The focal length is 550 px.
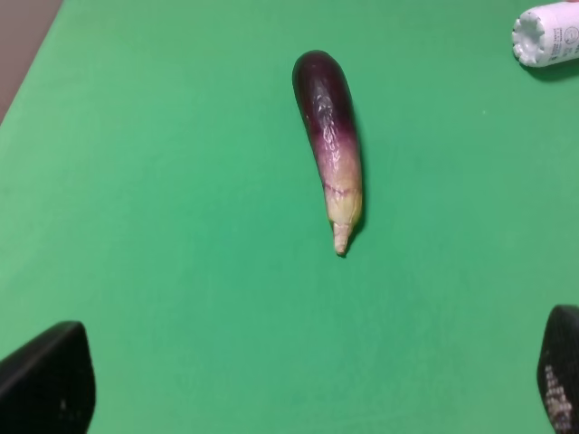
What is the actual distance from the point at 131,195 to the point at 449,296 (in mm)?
231

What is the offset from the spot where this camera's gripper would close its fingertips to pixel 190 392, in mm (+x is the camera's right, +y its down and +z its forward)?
(-65, 72, 202)

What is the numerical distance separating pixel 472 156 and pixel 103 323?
292 mm

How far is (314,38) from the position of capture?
1.598 feet

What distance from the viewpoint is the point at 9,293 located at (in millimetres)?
353

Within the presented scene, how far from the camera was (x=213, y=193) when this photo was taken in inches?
15.71

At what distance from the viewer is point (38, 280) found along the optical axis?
1.176 feet

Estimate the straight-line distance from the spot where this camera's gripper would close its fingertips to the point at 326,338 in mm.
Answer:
227

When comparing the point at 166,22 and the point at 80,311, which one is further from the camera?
the point at 166,22

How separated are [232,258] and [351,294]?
8.4 cm

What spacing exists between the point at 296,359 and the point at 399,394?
0.065 m

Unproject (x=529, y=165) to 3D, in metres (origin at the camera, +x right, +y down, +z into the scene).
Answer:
(0.180, -0.042, 0.423)

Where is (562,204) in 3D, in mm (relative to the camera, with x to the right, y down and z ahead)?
(196, -12, 405)

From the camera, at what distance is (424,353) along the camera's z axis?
0.343 m

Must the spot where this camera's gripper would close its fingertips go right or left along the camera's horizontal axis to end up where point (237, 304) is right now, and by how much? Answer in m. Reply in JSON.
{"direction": "left", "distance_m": 0.040}

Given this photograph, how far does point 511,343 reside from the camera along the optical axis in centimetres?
34.9

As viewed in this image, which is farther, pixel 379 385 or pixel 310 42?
pixel 310 42

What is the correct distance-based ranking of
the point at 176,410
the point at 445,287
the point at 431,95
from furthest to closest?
the point at 431,95 → the point at 445,287 → the point at 176,410

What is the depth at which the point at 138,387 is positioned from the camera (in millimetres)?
326

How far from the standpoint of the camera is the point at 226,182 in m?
0.405

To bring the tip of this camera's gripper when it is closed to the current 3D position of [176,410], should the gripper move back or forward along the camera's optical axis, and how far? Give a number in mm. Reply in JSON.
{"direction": "forward", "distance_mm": 197}

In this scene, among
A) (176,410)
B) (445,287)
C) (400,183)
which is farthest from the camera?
(400,183)

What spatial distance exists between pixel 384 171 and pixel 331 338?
0.455ft

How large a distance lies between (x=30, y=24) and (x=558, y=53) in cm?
44.5

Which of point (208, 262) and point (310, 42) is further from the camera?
point (310, 42)

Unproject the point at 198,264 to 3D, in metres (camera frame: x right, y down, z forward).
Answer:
(-0.064, 0.029, 0.369)

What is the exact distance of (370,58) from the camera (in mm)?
477
